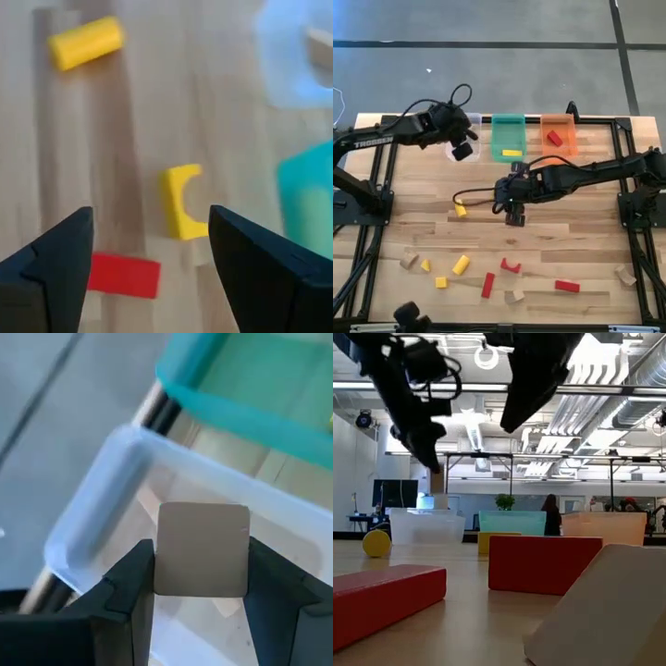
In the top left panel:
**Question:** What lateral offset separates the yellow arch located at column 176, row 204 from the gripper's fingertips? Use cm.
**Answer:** Right 2.9 cm

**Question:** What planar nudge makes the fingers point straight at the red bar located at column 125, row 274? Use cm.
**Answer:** Left 1.2 cm, down 11.5 cm

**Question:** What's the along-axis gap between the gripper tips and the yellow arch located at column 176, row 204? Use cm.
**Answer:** ~12.4 cm

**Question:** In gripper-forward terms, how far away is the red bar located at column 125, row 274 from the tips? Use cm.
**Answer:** ~10.8 cm

